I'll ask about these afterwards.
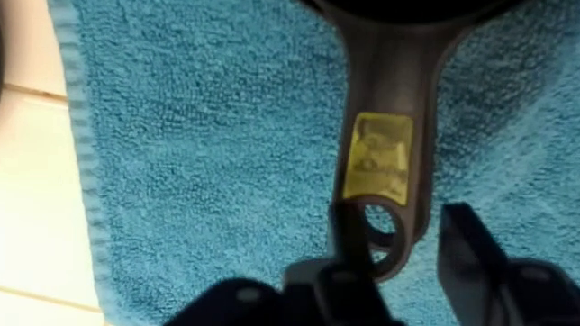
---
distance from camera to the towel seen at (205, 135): 23 cm.
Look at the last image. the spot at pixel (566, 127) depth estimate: 21 cm.
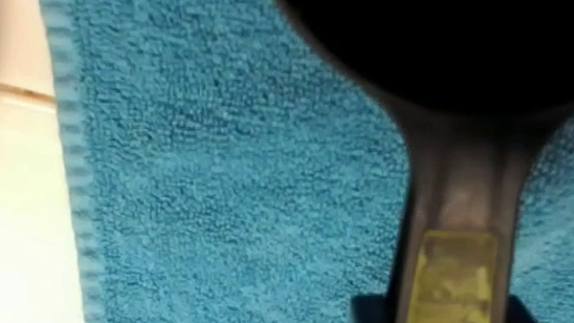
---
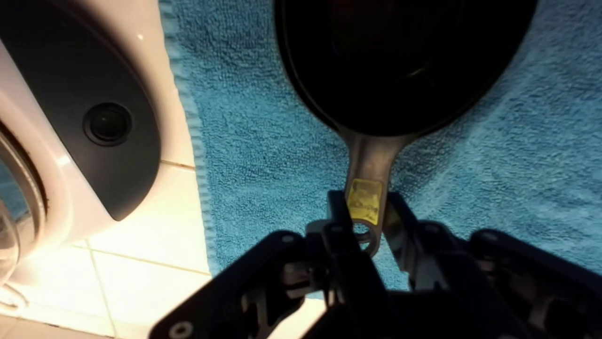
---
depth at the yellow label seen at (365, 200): 16 cm.
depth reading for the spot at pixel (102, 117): 18 cm.
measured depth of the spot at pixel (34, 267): 33 cm.
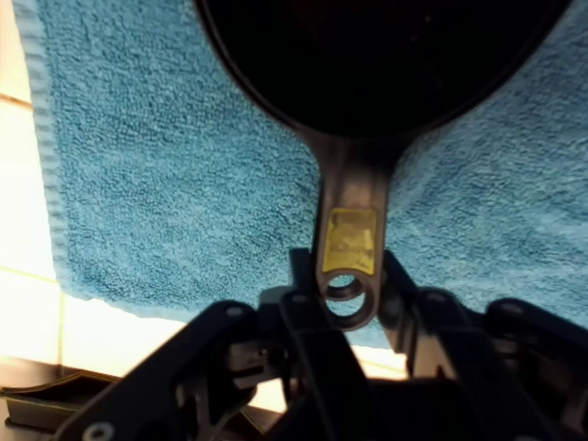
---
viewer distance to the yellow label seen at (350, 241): 15 cm.
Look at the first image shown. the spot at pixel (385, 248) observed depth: 18 cm.
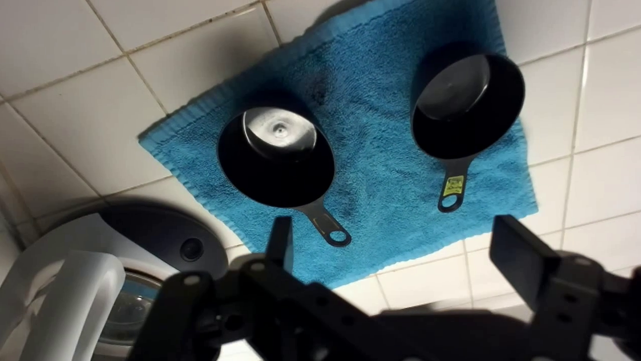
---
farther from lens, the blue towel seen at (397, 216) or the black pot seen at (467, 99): The blue towel.
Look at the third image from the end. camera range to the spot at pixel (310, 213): 23 cm.
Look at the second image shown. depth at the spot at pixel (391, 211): 22 cm.
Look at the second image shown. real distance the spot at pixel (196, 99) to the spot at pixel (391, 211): 6 cm.
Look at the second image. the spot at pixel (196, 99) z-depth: 21 cm.
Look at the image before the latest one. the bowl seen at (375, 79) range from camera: 15 cm.
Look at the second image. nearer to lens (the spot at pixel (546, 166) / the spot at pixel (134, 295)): The spot at pixel (546, 166).
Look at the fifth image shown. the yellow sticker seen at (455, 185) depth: 33 cm.
